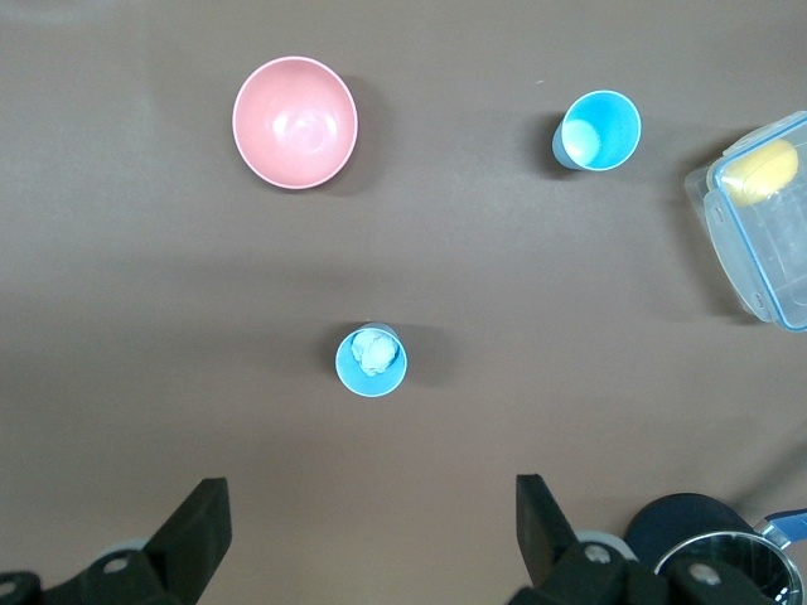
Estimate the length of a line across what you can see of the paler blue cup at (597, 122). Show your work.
Actual span ≈ 8.0 cm
Edge pixels: (597, 91), (597, 170)
Span in the image = 170 - 91 = 79 px
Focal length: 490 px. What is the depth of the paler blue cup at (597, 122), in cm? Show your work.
Depth = focal length * actual span / span in the image = 490 * 8.0 / 79 = 49.6 cm
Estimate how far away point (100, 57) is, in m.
0.559
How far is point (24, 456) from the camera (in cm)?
64.9
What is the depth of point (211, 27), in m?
0.547
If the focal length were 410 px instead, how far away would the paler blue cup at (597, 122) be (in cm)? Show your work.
Depth = focal length * actual span / span in the image = 410 * 8.0 / 79 = 41.5 cm
